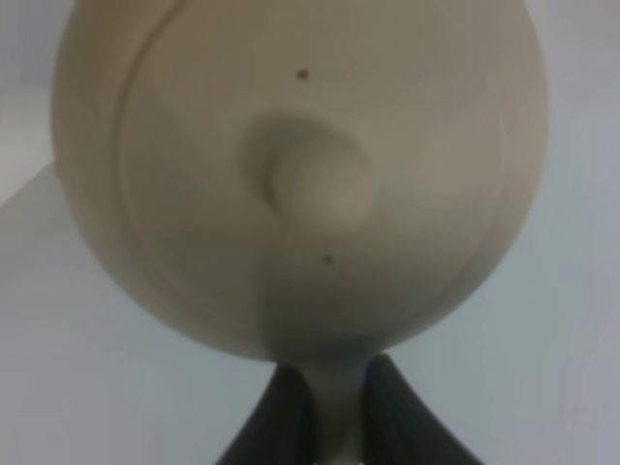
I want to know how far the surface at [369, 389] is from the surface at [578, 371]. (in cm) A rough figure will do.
~16 centimetres
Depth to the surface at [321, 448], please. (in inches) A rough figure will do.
Approximately 4 inches.
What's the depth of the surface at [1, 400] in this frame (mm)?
Around 229 millimetres.
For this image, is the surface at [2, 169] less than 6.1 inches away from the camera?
No
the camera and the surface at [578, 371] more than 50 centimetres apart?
No
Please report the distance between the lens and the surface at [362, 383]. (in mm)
Looks like 106 millimetres.
